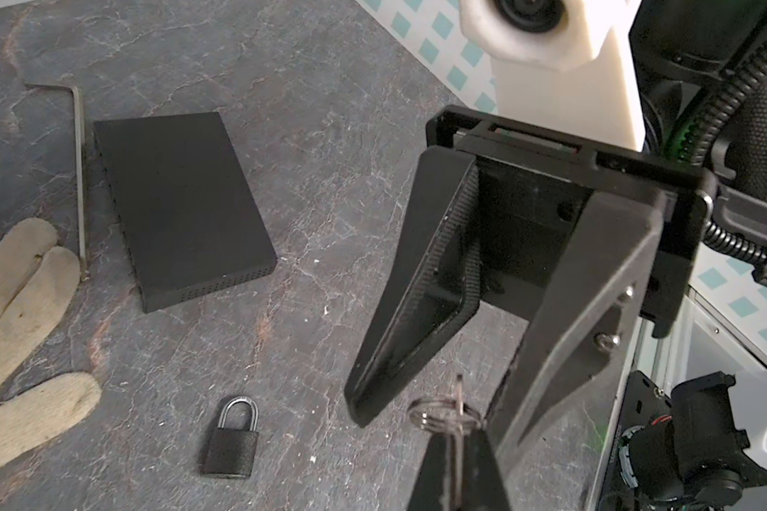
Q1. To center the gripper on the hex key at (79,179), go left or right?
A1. Left

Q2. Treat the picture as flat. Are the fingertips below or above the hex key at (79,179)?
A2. Below

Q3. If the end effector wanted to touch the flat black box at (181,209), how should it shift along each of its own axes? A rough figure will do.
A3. Left by 222 millimetres; down by 102 millimetres; forward by 287 millimetres

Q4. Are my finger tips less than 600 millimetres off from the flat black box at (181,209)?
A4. Yep

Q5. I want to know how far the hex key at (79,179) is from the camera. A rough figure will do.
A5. 387 millimetres

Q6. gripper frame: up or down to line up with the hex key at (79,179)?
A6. Down

